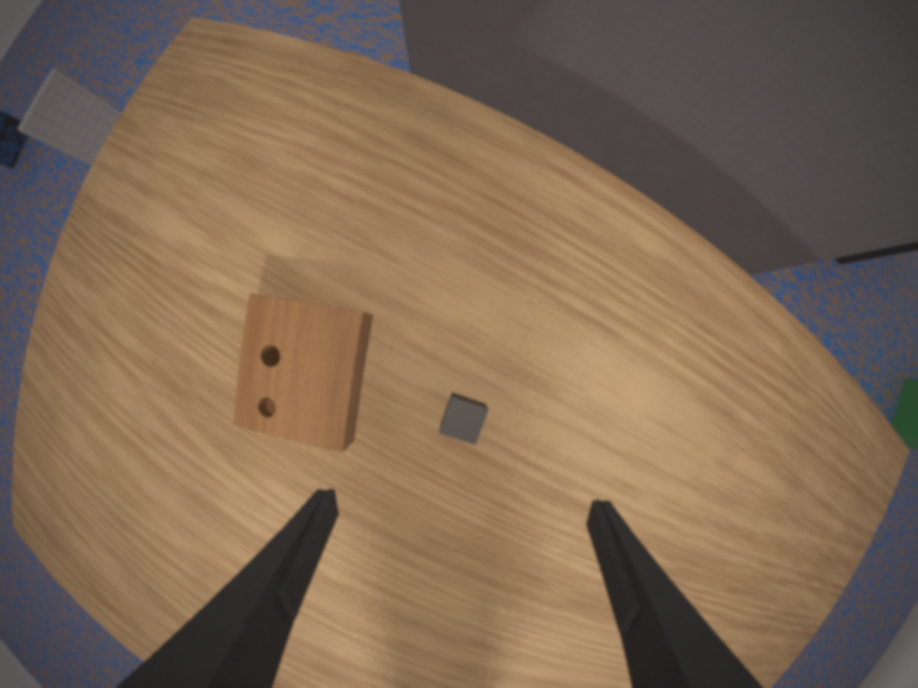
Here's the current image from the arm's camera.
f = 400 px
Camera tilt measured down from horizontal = 89 deg
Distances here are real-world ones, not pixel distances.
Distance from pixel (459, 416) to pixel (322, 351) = 8.2 centimeters
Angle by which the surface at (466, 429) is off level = 0 deg
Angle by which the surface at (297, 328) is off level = 0 deg
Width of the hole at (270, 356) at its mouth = 1.3 centimeters
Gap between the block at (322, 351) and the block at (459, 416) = 5.0 centimeters
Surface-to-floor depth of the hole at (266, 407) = 1.1 centimeters
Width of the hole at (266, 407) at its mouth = 1.2 centimeters
